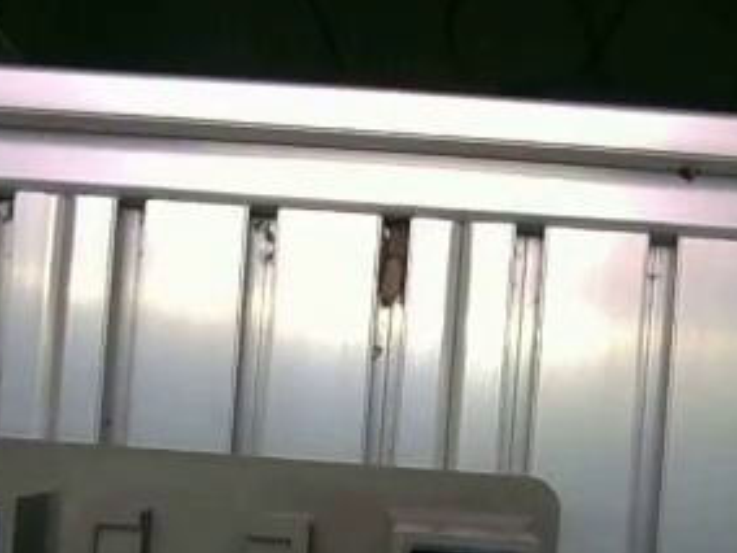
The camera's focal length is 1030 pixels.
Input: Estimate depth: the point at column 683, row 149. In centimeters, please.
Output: About 30.9 cm.
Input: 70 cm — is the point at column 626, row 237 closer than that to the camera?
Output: Yes.
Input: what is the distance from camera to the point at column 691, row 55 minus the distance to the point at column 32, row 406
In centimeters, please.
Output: About 85.4 cm.
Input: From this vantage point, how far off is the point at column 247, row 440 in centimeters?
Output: About 30.6 cm.
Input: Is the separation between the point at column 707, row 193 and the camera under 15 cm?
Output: No.
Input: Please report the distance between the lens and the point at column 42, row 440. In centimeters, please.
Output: About 30.7 cm.
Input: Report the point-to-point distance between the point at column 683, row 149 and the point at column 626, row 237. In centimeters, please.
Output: About 3.1 cm.
